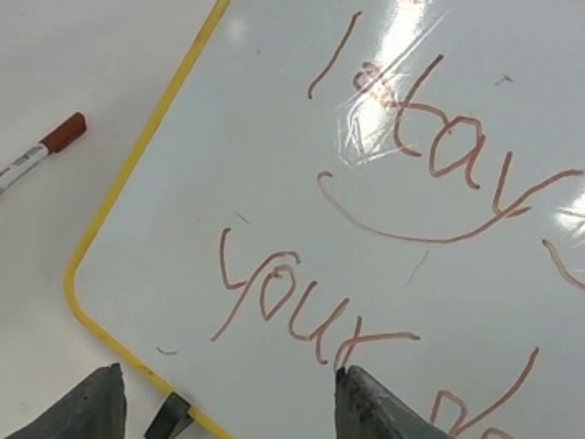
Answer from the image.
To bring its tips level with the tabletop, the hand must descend 10.1 inches.
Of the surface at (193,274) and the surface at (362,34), the surface at (193,274) is lower.
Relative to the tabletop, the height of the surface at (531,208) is 7.0 inches.
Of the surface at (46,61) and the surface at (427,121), the surface at (46,61) is lower.
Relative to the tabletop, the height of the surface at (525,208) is 7.0 inches.
